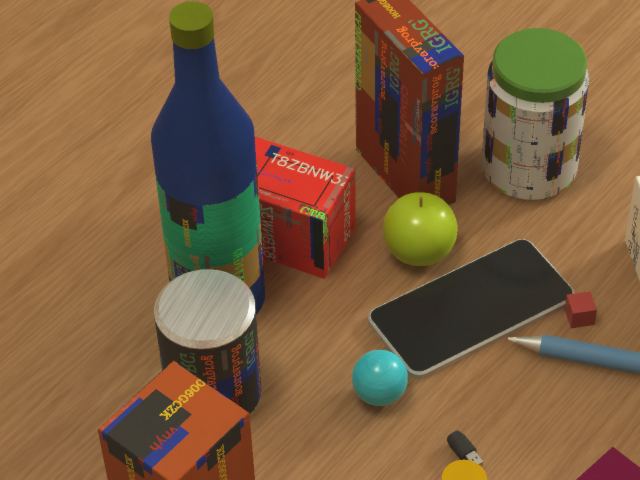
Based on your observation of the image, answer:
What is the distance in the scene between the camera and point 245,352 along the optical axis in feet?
4.257

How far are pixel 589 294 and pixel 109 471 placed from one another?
1.463ft

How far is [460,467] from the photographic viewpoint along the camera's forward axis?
1186 millimetres

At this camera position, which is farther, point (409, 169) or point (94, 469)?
point (409, 169)

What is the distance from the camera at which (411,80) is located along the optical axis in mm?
1383

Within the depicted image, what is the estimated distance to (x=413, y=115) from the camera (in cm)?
140.7

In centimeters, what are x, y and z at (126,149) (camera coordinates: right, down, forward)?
(-16.9, -7.9, 154.9)

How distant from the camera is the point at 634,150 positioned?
1.537 meters

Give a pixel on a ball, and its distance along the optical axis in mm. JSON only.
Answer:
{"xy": [379, 377], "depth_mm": 1334}

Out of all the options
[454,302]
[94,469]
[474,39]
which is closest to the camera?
[94,469]

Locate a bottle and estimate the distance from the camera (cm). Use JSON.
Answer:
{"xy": [206, 163], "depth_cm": 127.2}

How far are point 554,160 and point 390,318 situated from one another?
0.194 metres

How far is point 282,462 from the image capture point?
1.332m

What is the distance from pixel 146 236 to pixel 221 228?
174 mm

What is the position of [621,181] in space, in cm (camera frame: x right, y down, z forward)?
(25.7, -5.0, 151.3)

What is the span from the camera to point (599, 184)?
151.1 cm

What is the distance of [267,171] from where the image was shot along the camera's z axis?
56.26 inches

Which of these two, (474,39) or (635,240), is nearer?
(635,240)

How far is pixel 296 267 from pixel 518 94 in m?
0.228
